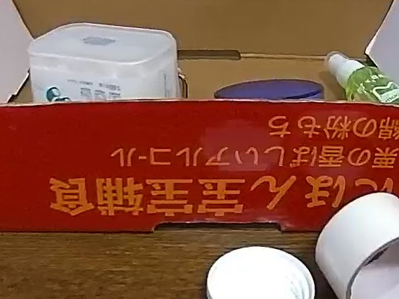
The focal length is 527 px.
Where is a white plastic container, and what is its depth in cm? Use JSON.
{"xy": [103, 67], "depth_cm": 20.9}
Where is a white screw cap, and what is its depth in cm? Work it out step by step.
Pixel: (261, 294)
Edges: (206, 295), (314, 295)
Size in the image = 314 - 206 = 108 px
True size ≈ 4.2 cm
Depth = focal length * true size / size in the image = 527 * 4.2 / 108 = 20.5 cm
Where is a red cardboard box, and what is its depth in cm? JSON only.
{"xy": [206, 178], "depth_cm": 22.5}
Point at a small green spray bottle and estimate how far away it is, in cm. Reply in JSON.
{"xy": [365, 80], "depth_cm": 31.8}
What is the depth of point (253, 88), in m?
0.32
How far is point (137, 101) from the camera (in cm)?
20.2
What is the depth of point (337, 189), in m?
0.23
